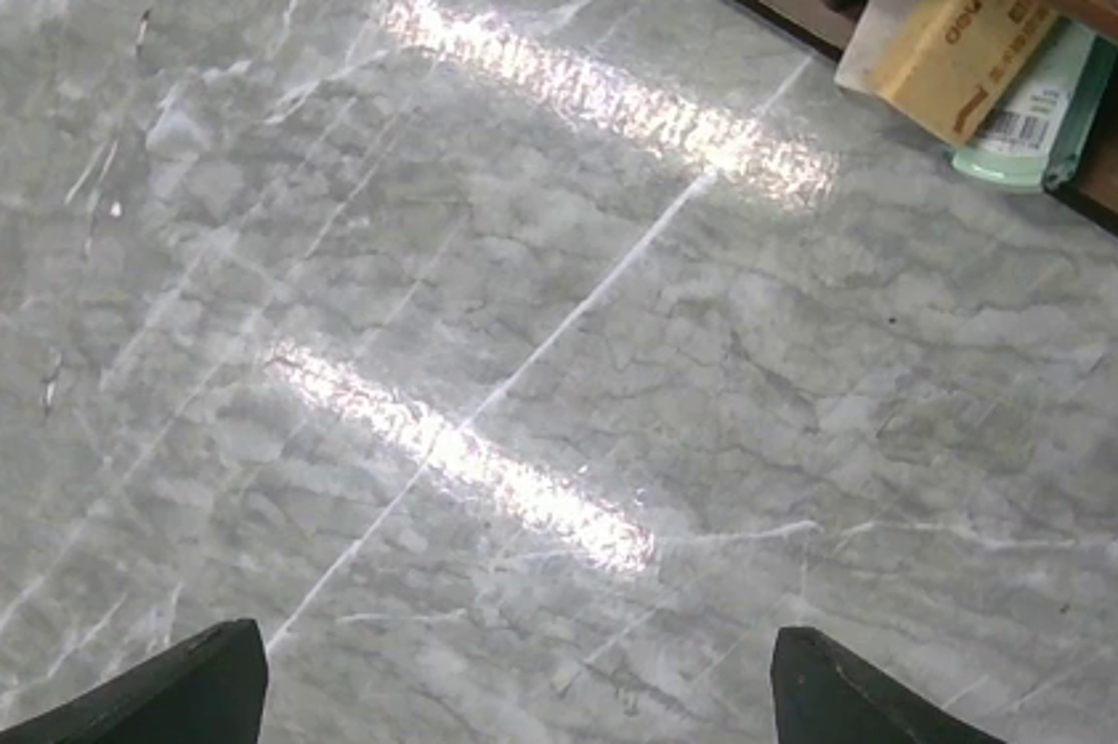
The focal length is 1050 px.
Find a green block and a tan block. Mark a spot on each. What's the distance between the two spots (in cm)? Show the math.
Green block: pixel (1031, 120), depth ≈ 20.6 cm
Tan block: pixel (949, 41), depth ≈ 19.5 cm
Offset across the image ≈ 2.3 cm
Depth offset = 20.6 - 19.5 = 1.1 cm
Total distance = sqrt(offset across the image^2 + depth offset^2) = sqrt(2.3^2 + 1.1^2) = 2.5 cm
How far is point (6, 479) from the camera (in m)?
0.383
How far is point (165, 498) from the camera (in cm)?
35.3
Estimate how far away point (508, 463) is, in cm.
29.9
